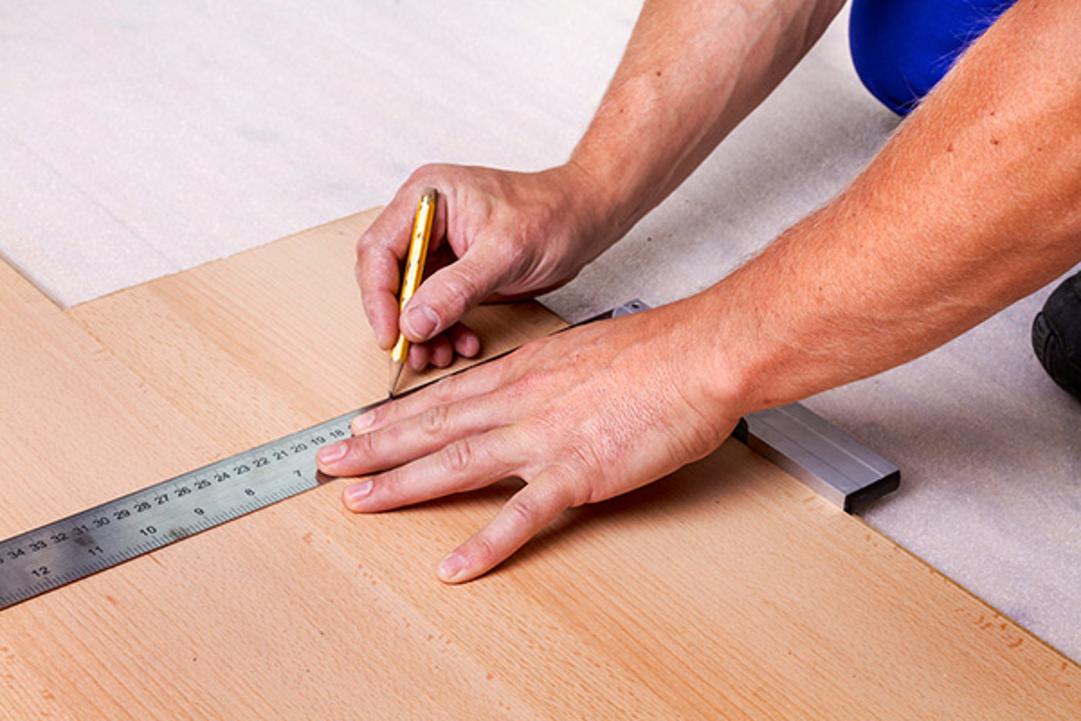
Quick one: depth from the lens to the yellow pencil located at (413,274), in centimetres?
72.7 centimetres
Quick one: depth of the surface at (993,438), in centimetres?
78.2 centimetres
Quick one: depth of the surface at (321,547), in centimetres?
65.8 centimetres
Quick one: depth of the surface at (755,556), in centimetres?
67.5 centimetres
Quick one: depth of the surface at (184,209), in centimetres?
90.1 centimetres
